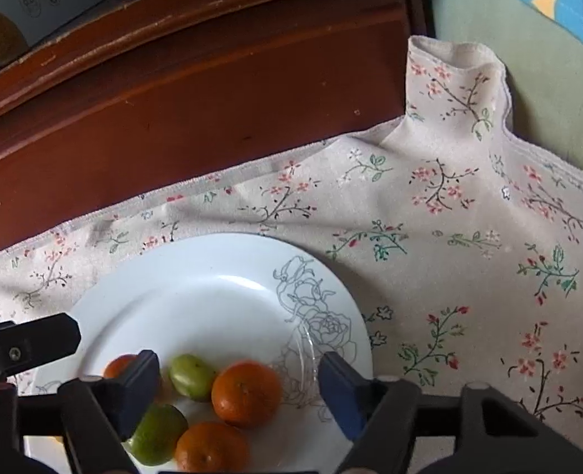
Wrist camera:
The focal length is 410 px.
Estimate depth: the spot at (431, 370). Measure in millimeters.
189 mm
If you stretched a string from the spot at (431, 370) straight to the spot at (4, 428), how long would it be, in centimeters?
18 cm
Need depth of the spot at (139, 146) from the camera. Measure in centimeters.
30 cm
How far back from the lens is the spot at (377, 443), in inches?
3 in
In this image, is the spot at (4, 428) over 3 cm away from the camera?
Yes
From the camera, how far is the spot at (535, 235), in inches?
9 in
